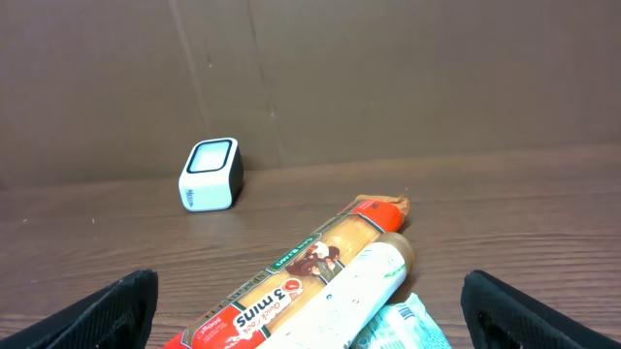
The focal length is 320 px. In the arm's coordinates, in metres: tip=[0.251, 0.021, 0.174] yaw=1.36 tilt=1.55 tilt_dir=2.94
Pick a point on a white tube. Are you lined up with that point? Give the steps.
White tube: at (324, 326)
Going straight down, the gripper lands: below the picture
Error right in the picture ≈ -0.007 m
Error up in the picture ≈ 0.096 m
Picture right, in the arm's axes = (cos(yaw), sin(yaw)) = (cos(1.36), sin(1.36)) = (0.209, 0.978)
Picture up, in the arm's axes = (-sin(yaw), cos(yaw)) = (-0.978, 0.209)
Move = error right · picture right + error up · picture up = -0.007 · (0.209, 0.978) + 0.096 · (-0.978, 0.209) = (-0.095, 0.013) m
Goal = tip + move = (0.251, 0.021) + (-0.095, 0.013) = (0.156, 0.034) m
Distance to move = √((-0.095)² + 0.013²) = 0.096 m
Lined up (within 0.02 m)? 0.096 ≥ 0.02, so no
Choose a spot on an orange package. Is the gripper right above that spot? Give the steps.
Orange package: at (248, 315)
Going straight down, the gripper lands: below the picture
Error right in the picture ≈ -0.074 m
Error up in the picture ≈ 0.119 m
Picture right, in the arm's axes = (cos(yaw), sin(yaw)) = (cos(1.36), sin(1.36)) = (0.209, 0.978)
Picture up, in the arm's axes = (-sin(yaw), cos(yaw)) = (-0.978, 0.209)
Move = error right · picture right + error up · picture up = -0.074 · (0.209, 0.978) + 0.119 · (-0.978, 0.209) = (-0.132, -0.048) m
Goal = tip + move = (0.251, 0.021) + (-0.132, -0.048) = (0.119, -0.027) m
Distance to move = √((-0.132)² + (-0.048)²) = 0.140 m
Lined up (within 0.02 m)? 0.140 ≥ 0.02, so no
